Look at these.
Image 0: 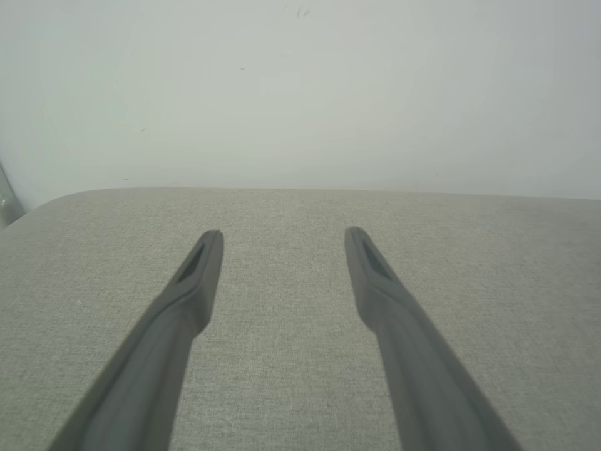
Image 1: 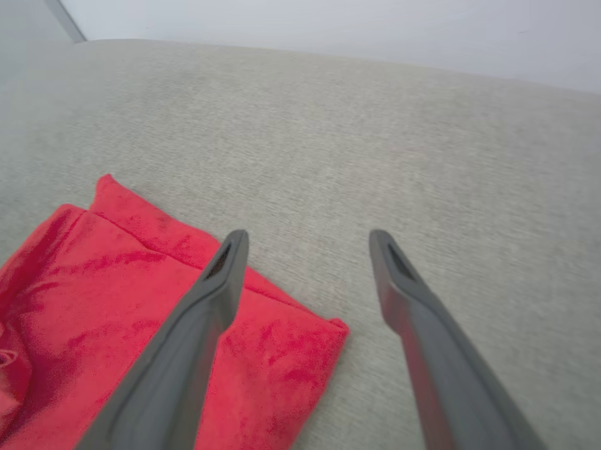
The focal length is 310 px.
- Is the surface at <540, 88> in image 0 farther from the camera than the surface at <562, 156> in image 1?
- Yep.
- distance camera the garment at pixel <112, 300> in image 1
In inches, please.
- ~7.2 inches.
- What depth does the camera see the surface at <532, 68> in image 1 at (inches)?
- ~16.7 inches.
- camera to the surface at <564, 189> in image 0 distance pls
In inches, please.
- ~27.1 inches.
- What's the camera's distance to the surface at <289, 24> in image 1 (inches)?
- ~21.2 inches.
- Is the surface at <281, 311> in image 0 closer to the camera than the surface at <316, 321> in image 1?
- Nope.
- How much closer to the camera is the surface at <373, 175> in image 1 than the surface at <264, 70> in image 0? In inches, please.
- 12.8 inches.
